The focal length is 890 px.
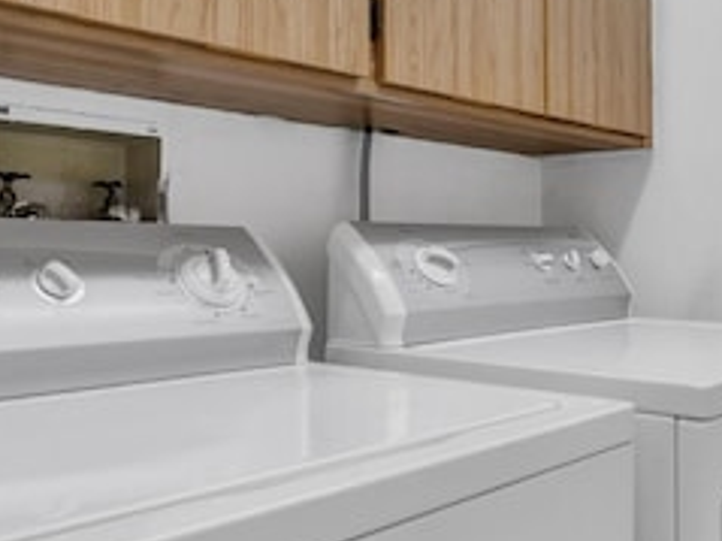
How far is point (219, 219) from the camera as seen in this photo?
1604 millimetres

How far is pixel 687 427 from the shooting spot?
0.98 metres

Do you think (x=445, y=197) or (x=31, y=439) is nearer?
(x=31, y=439)

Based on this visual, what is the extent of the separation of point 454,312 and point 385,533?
31.4 inches

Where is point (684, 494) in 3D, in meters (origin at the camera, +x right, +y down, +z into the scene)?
(0.37, 0.26, 0.98)

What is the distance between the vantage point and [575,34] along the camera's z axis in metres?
1.70

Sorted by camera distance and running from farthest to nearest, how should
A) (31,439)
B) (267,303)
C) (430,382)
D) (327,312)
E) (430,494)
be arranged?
(327,312) → (267,303) → (430,382) → (31,439) → (430,494)

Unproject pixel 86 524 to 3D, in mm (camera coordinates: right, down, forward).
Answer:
(-162, 159, 624)

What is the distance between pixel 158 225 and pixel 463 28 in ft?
1.84

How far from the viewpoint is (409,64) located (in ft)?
4.56

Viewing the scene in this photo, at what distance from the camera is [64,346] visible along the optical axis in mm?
1151

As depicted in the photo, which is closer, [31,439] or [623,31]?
[31,439]

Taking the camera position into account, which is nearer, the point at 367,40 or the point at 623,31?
the point at 367,40

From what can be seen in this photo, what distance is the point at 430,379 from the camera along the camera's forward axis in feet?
3.88

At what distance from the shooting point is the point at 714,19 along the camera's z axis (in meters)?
1.83

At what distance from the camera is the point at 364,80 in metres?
1.35

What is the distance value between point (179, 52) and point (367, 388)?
1.56ft

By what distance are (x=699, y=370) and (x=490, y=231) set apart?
0.68 metres

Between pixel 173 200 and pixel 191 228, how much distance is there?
0.55 ft

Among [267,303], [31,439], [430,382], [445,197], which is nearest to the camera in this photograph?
[31,439]

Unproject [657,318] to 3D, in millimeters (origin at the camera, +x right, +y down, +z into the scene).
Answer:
(665, 110, 1914)

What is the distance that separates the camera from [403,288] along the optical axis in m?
1.44

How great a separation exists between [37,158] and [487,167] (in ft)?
3.16
